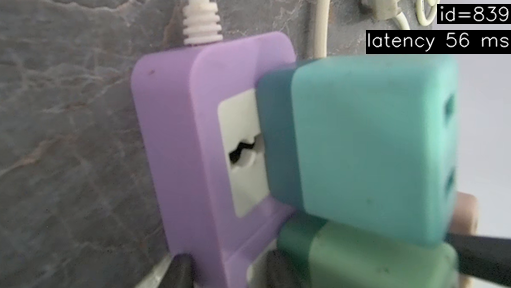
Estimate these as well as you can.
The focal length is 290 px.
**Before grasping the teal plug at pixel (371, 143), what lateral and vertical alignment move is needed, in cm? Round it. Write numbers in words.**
Three centimetres right / five centimetres up

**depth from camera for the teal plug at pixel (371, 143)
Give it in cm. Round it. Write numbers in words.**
Seven centimetres

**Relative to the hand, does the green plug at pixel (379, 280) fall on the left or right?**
Right

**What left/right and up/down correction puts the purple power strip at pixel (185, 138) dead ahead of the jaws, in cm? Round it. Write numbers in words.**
One centimetre left / five centimetres up

